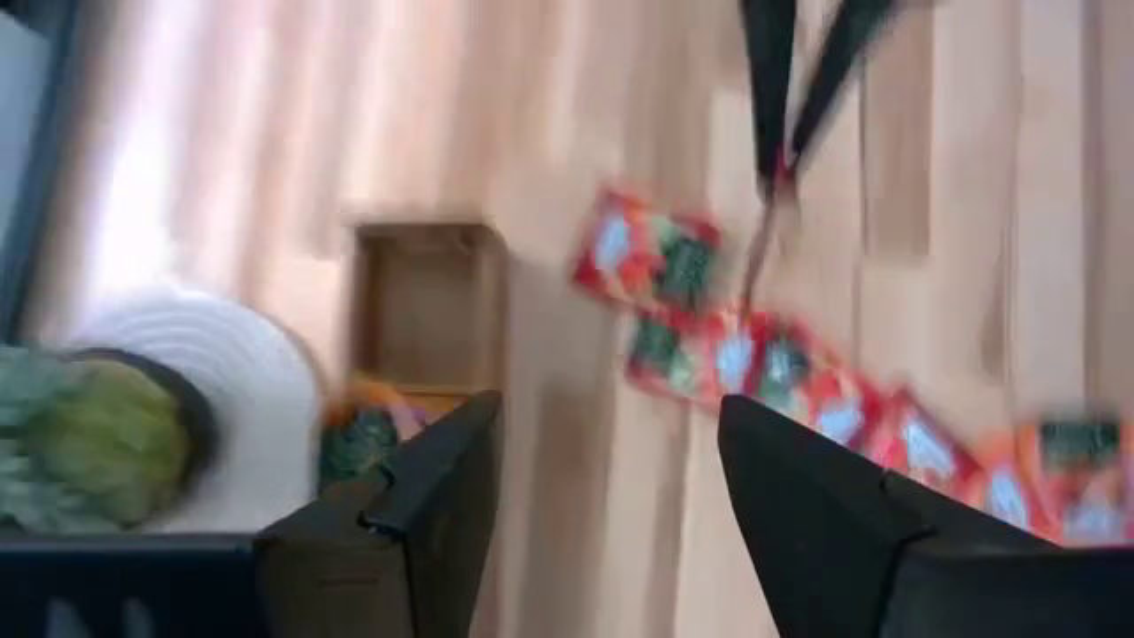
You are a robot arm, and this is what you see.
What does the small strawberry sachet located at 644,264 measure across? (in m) About 0.072 m across.
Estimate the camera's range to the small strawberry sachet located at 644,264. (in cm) Looks like 32.0 cm.
